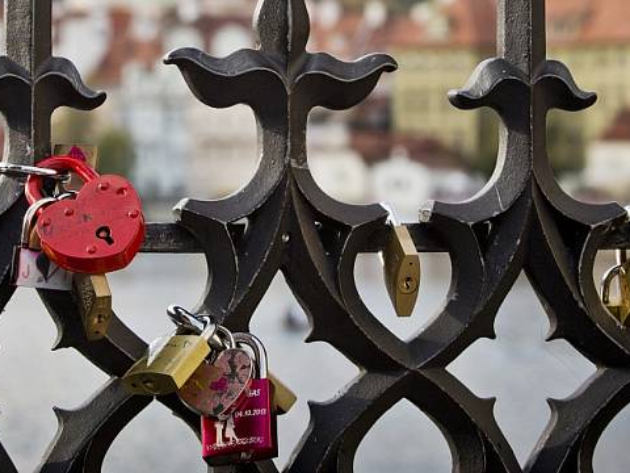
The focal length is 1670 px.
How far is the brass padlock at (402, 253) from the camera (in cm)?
102.1
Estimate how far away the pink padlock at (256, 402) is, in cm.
97.1
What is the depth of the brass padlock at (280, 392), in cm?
101.3
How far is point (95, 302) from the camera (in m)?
0.96
